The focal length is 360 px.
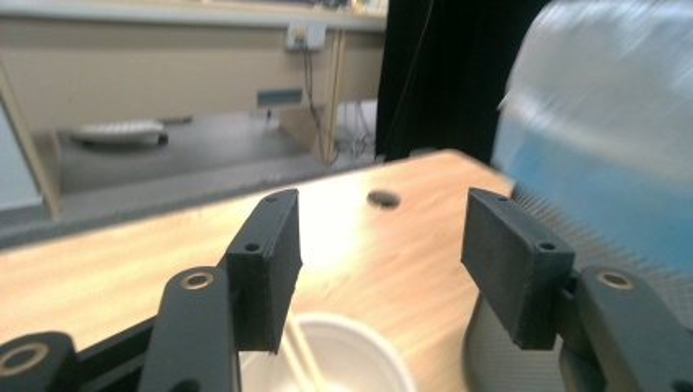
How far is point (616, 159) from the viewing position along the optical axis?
13.2cm

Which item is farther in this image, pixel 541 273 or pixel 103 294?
pixel 103 294

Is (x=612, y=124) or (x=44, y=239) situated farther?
(x=44, y=239)

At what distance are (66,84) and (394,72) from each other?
117.5cm

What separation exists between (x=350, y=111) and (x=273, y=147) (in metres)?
0.524

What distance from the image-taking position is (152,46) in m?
1.210

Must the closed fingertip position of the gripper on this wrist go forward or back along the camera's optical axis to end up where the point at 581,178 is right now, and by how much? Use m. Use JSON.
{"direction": "forward", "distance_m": 0.035}

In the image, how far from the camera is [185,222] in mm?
427

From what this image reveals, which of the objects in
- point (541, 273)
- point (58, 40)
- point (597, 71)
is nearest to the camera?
point (541, 273)

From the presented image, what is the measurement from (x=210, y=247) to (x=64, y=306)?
13.5 cm

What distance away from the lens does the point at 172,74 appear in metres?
1.288

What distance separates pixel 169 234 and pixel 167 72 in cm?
109.2

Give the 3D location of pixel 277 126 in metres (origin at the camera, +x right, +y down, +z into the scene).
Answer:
(-0.446, -0.443, 2.258)

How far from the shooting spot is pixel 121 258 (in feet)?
1.202

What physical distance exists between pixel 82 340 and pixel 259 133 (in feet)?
6.394

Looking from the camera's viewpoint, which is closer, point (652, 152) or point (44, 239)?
point (652, 152)

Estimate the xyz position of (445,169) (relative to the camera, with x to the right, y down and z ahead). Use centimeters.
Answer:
(17.8, -4.9, 64.3)

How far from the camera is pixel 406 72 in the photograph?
1486 mm

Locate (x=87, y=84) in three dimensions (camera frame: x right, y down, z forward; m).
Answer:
(-0.863, -0.372, 1.168)

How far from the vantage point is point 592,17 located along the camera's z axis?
14.0cm

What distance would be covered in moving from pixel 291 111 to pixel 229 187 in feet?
2.308

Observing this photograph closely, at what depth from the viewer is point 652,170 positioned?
0.392ft

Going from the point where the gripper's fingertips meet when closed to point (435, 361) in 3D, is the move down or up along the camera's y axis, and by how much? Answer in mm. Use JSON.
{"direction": "down", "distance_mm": 138}

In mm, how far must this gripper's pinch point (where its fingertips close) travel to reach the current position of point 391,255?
320

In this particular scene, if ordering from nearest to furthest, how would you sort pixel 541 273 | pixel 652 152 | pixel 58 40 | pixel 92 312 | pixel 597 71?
pixel 541 273, pixel 652 152, pixel 597 71, pixel 92 312, pixel 58 40

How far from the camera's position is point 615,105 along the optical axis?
0.132m

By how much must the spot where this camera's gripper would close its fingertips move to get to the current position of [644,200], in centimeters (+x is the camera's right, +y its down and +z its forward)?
(9.5, -0.6, 1.1)
